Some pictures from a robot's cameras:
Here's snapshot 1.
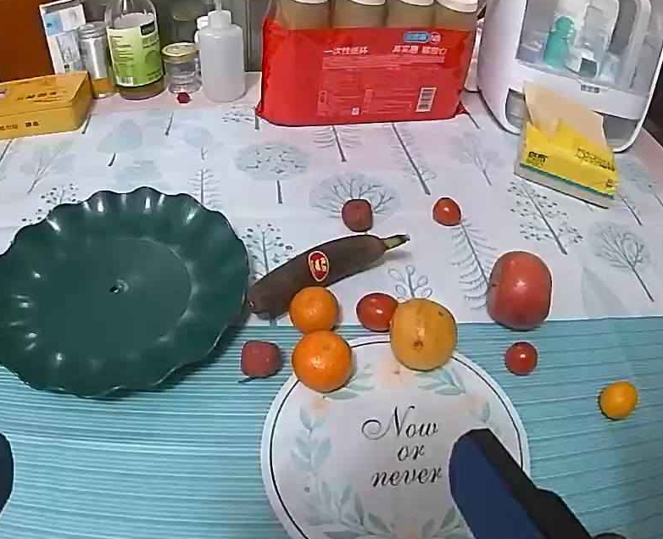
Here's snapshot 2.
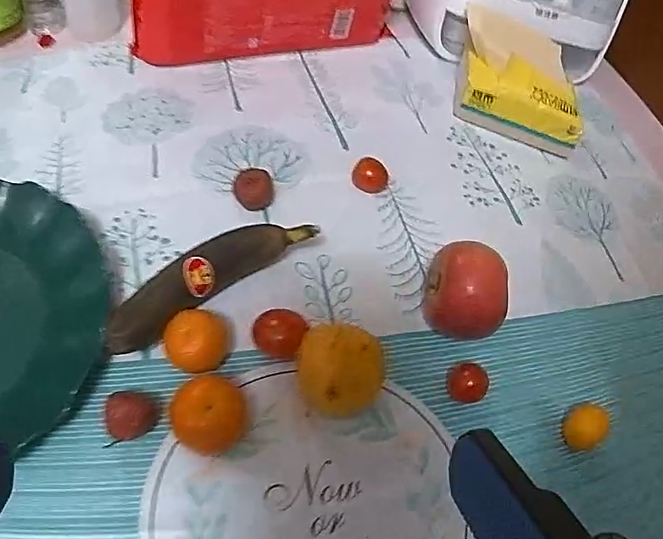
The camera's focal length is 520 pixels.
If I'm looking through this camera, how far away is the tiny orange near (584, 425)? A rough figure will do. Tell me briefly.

32 centimeters.

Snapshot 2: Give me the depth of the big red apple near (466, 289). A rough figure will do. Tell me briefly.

Roughly 32 centimeters from the viewpoint.

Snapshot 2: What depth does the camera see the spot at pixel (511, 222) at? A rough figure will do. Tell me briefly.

I'd say 45 centimeters.

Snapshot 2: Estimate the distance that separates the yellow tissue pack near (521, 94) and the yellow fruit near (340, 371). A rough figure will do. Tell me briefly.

About 36 centimeters.

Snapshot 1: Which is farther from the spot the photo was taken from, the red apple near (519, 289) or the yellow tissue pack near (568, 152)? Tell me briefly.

The yellow tissue pack, it's more distant.

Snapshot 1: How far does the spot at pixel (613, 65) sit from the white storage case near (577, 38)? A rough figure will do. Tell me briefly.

Just about 6 centimeters.

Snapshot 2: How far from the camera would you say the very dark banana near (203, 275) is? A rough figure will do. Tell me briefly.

About 32 centimeters.

